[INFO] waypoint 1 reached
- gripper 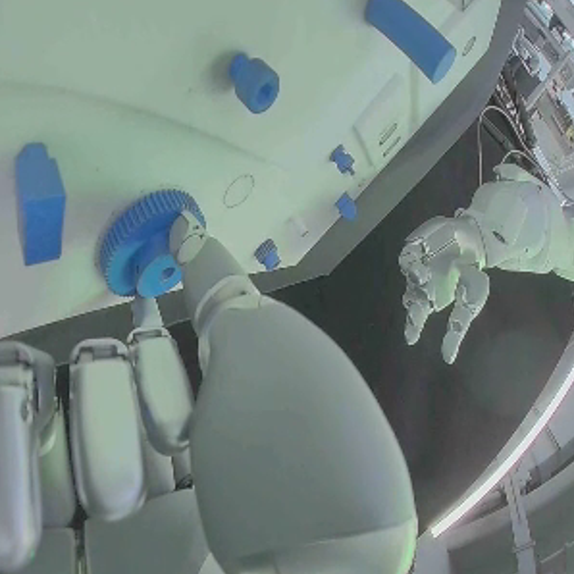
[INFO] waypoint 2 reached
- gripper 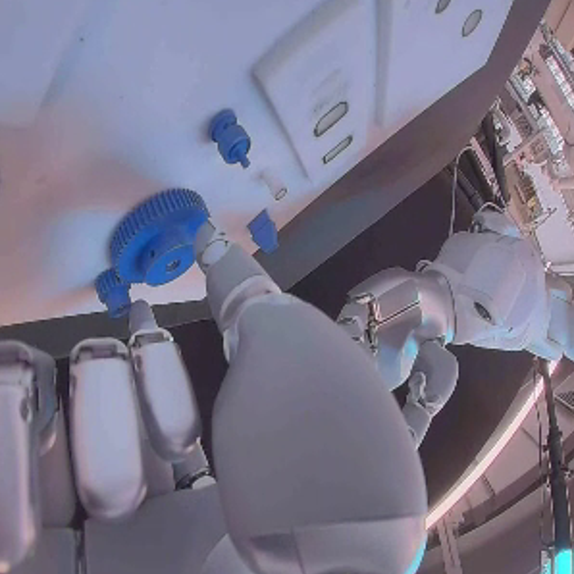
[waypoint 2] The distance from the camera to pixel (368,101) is 6.2in.
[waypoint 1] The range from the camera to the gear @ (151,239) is 4.4in.
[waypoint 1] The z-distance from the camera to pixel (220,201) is 6.2in.
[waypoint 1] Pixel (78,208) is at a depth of 3.2in.
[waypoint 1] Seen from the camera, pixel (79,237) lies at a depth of 3.6in.
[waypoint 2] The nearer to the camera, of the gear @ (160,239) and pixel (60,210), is pixel (60,210).
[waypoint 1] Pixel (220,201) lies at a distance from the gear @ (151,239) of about 2.3in.
